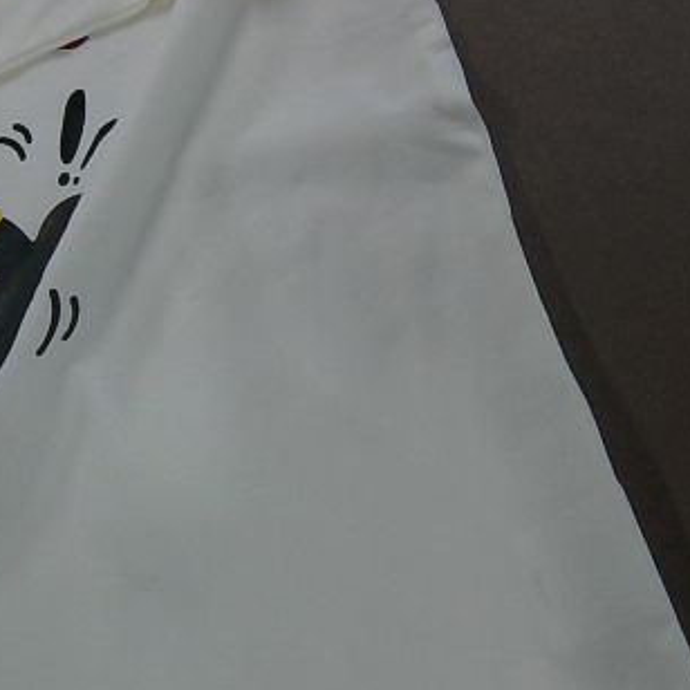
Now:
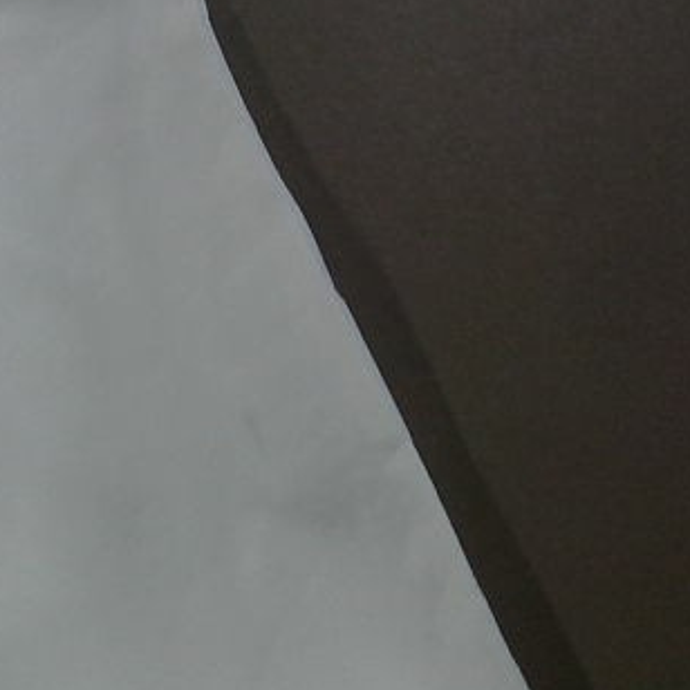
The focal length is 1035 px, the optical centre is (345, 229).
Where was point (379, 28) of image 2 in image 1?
[667, 248]
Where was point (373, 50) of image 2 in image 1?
[659, 267]
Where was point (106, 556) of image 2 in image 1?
[405, 674]
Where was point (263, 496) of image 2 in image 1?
[543, 646]
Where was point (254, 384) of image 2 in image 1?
[539, 549]
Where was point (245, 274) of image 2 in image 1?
[535, 451]
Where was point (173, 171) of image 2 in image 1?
[476, 350]
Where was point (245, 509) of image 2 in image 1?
[526, 655]
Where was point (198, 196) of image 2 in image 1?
[496, 375]
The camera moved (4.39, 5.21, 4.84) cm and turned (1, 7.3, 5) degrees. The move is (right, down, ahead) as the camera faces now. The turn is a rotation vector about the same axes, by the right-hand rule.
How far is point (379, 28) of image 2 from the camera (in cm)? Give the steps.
In image 1: (667, 248)
Lens distortion: small
Without the rotation = (667, 248) rotated by (-1, -7.3, -5) degrees = (529, 244)
Disparity in y = 244 − 28 = 216 px
Pixels from centre = 244 − 229 = 15 px
Depth = (focal length × move down − pixels from centre × move ahead) ÷ disparity = (1035 × 5.21 − 15 × 4.84) ÷ 216 = (5392.35 − 72.6) ÷ 216 = 5319.75 ÷ 216 = 24.6 cm
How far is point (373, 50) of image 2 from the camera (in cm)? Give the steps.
In image 1: (659, 267)
Lens distortion: small
Without the rotation = (659, 267) rotated by (-1, -7.3, -5) degrees = (523, 263)
Disparity in y = 263 − 50 = 213 px
Pixels from centre = 263 − 229 = 34 px
Depth = (focal length × move down − pixels from centre × move ahead) ÷ disparity = (1035 × 5.21 − 34 × 4.84) ÷ 213 = (5392.35 − 164.56) ÷ 213 = 5227.79 ÷ 213 = 24.5 cm
